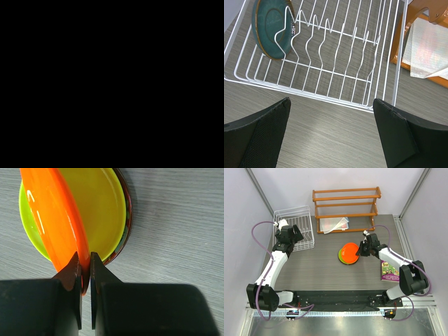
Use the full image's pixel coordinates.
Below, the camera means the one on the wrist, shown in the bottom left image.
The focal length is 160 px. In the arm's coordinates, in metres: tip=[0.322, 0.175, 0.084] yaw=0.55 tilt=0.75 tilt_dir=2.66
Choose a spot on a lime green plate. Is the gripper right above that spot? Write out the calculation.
Lime green plate: at (94, 197)
Going straight down, the gripper lands at: (102, 244)
Gap right in the image ≈ -0.011 m
Gap up in the image ≈ 0.050 m
Image right, in the arm's axes = (cos(yaw), sin(yaw)) = (cos(0.55), sin(0.55)) = (0.853, 0.523)
Image up, in the arm's axes = (-sin(yaw), cos(yaw)) = (-0.523, 0.853)
Move = gap right · image right + gap up · image up = -0.011 · (0.853, 0.523) + 0.050 · (-0.523, 0.853) = (-0.036, 0.037) m
New position = tip + move = (0.322, 0.175) + (-0.036, 0.037) = (0.286, 0.212) m
Length of the move = √((-0.036)² + 0.037²) = 0.052 m
Lined up (within 0.02 m)? 0.052 ≥ 0.02, so no
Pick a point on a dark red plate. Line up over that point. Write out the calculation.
Dark red plate: at (126, 206)
Going straight down, the gripper lands at: (102, 244)
Gap right in the image ≈ 0.023 m
Gap up in the image ≈ 0.042 m
Image right, in the arm's axes = (cos(yaw), sin(yaw)) = (cos(0.55), sin(0.55)) = (0.853, 0.523)
Image up, in the arm's axes = (-sin(yaw), cos(yaw)) = (-0.523, 0.853)
Move = gap right · image right + gap up · image up = 0.023 · (0.853, 0.523) + 0.042 · (-0.523, 0.853) = (-0.002, 0.048) m
New position = tip + move = (0.322, 0.175) + (-0.002, 0.048) = (0.320, 0.223) m
Length of the move = √((-0.002)² + 0.048²) = 0.048 m
Already lined up (within 0.02 m)? 0.048 ≥ 0.02, so no
